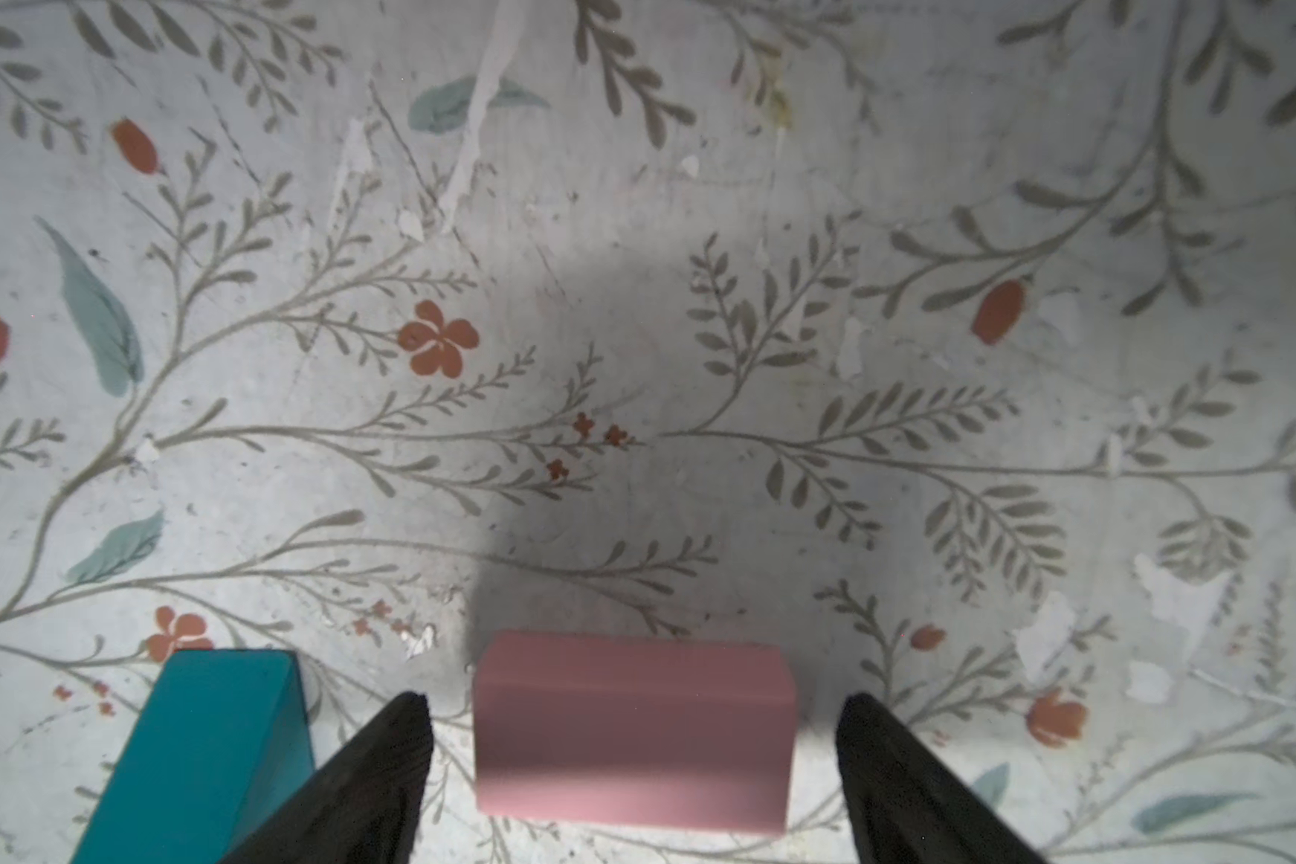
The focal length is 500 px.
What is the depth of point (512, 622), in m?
0.106
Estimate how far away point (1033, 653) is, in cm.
10.1
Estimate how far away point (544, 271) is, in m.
0.092
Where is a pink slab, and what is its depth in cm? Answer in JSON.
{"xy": [619, 729], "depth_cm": 9.2}
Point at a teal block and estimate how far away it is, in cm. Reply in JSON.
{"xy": [217, 757], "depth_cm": 10.0}
